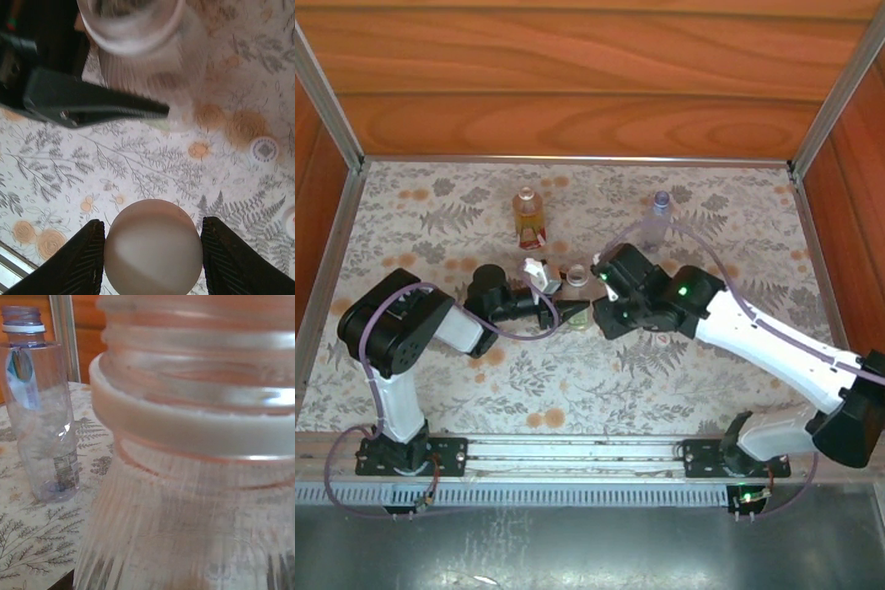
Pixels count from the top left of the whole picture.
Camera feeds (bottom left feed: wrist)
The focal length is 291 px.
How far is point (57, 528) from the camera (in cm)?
27.4
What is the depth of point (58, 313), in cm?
66.3
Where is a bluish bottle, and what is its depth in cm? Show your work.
Location: (32, 402)
Edge pixels: (21, 307), (51, 501)
Apparent span = sqrt((51 - 21)**2 + (501 - 307)**2) = 196 px
Physical span ~ 17.9 cm
Depth = focal length * physical span / apparent span = 291 * 17.9 / 196 = 26.6 cm
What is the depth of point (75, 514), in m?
0.292
